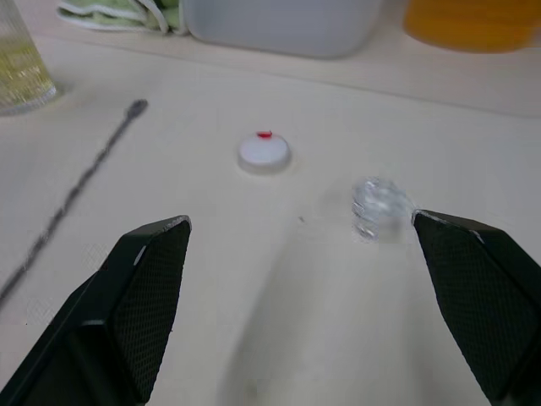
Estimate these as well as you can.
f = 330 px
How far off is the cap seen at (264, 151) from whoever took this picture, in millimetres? 247 mm or so.
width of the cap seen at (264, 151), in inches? It's about 1.6 in across.
